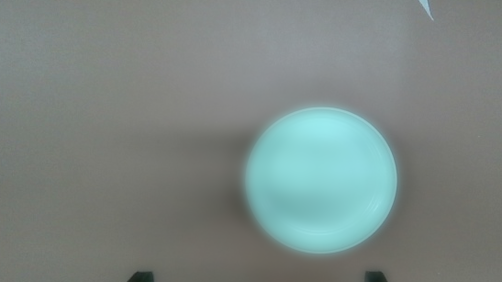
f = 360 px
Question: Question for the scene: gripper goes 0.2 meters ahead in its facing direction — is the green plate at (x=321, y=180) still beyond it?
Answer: Yes

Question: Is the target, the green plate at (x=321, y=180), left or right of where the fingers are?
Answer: right

